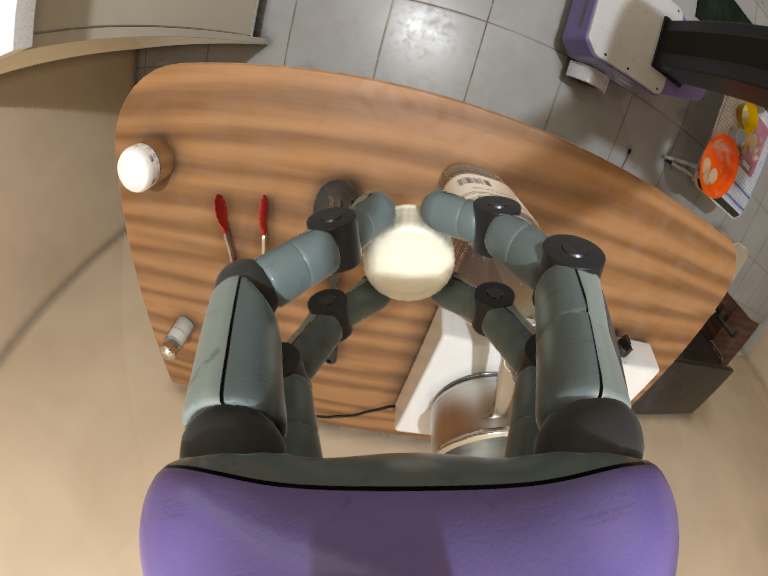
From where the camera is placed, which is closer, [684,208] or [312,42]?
[684,208]

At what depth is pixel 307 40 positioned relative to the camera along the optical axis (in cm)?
83.9

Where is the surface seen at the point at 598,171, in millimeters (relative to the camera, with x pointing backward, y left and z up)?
(-346, -273, 148)

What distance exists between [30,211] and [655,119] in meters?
2.17

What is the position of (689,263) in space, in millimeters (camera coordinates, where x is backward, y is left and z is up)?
(-408, -533, 43)

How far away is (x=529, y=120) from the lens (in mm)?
957

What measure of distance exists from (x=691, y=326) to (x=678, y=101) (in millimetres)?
1001

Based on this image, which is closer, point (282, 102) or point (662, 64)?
point (282, 102)

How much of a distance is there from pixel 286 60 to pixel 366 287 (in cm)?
109.4

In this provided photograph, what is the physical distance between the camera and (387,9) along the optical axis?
0.77 m

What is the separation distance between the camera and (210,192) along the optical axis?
39.3 centimetres

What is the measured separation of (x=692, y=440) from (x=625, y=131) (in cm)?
126.8

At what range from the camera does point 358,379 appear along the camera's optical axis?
1.976ft

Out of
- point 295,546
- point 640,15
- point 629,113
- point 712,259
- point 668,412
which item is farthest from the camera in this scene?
point 668,412

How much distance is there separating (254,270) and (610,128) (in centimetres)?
133.6

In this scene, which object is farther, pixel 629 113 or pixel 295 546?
pixel 629 113

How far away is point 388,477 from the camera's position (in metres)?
0.03

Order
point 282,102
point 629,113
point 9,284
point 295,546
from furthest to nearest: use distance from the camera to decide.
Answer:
point 629,113 → point 9,284 → point 282,102 → point 295,546

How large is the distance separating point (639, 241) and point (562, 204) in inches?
6.33

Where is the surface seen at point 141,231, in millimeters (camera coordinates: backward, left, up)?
(-431, 388, 90)

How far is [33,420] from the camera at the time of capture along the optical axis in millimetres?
448

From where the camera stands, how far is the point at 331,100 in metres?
0.32

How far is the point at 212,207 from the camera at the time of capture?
406mm
